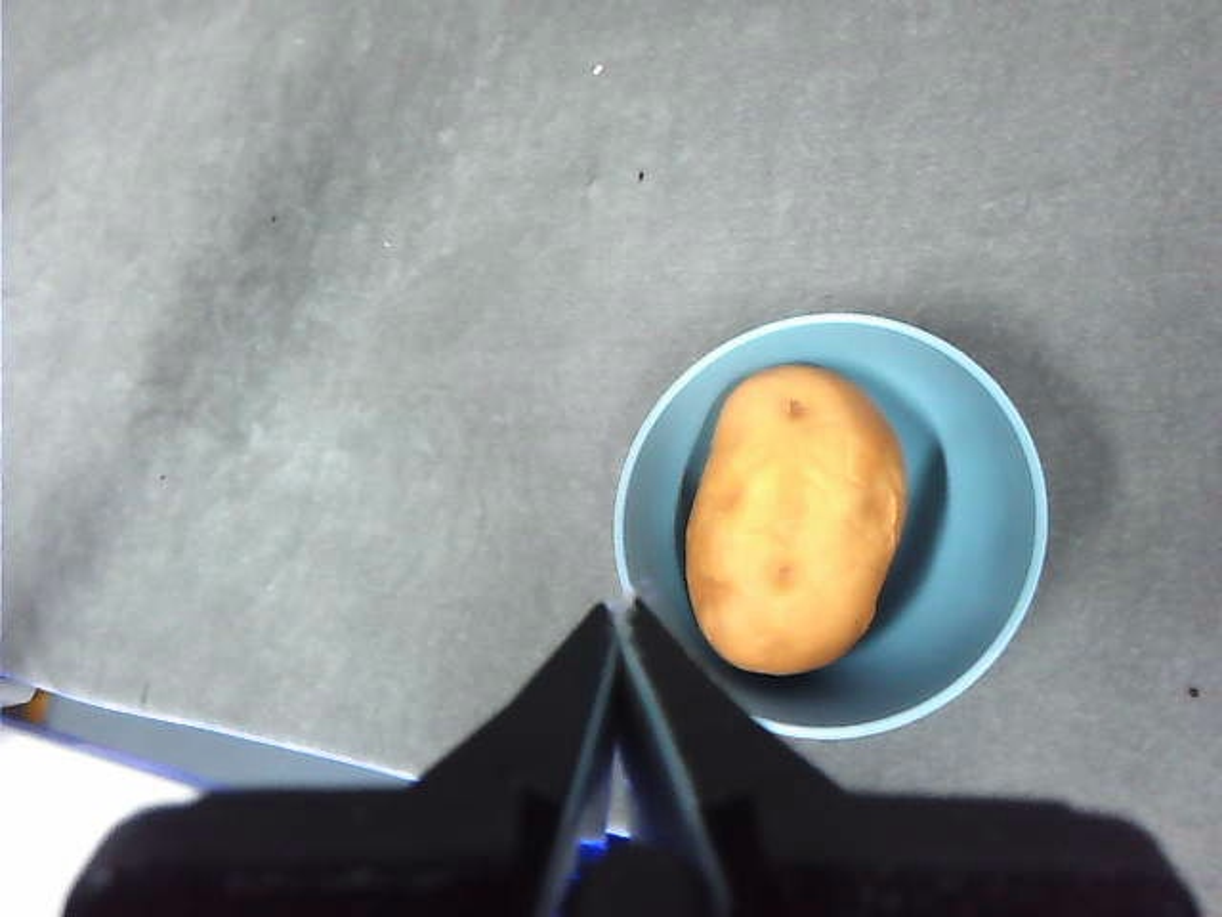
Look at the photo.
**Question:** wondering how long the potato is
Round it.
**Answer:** 9 centimetres

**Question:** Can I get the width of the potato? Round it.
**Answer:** 6 centimetres

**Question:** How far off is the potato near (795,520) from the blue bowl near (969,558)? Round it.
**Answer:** 6 centimetres

